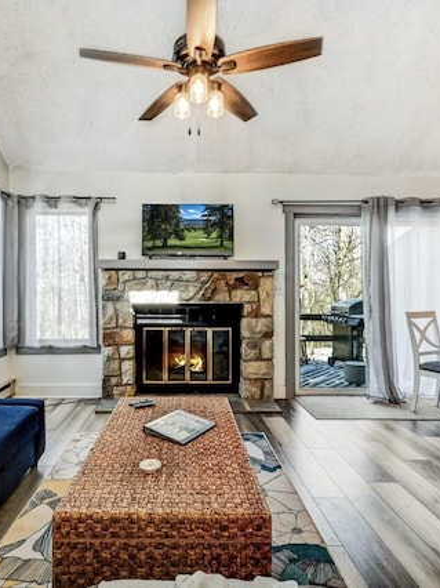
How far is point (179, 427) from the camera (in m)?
2.09
